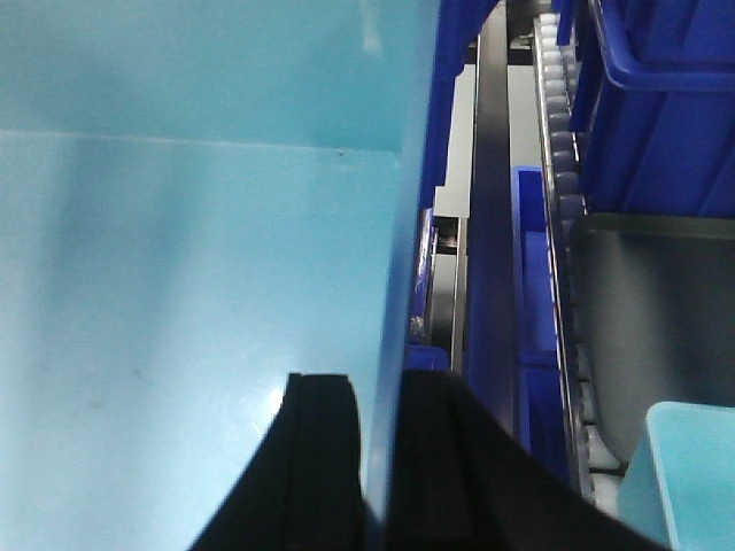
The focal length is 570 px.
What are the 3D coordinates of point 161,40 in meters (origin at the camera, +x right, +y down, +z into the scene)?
(-0.088, -0.093, 0.246)

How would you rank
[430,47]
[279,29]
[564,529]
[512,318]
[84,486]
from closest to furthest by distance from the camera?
[564,529], [430,47], [84,486], [279,29], [512,318]

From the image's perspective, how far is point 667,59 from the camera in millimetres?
429

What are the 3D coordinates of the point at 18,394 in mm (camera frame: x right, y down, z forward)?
(-124, 49, 205)

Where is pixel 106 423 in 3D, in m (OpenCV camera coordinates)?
(-0.092, 0.059, 0.201)

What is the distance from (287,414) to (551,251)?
1.645 ft

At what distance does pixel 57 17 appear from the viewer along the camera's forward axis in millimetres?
244

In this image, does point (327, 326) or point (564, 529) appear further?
point (327, 326)

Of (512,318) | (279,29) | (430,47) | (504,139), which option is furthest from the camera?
(504,139)

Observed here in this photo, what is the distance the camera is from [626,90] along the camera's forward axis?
44.5 centimetres

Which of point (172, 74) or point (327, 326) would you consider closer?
point (327, 326)

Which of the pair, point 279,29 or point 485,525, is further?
point 279,29

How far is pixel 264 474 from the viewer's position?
0.273 ft

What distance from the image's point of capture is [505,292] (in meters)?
0.509

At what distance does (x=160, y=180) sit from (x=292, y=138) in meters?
0.055

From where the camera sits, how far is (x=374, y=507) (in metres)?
0.081

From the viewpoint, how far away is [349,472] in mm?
85

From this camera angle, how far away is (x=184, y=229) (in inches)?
8.55

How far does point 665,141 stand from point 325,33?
1.175ft

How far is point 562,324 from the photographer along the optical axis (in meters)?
0.499

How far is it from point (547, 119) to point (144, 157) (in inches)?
22.35

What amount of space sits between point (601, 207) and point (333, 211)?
0.427 metres

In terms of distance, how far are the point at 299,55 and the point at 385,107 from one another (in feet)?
0.142
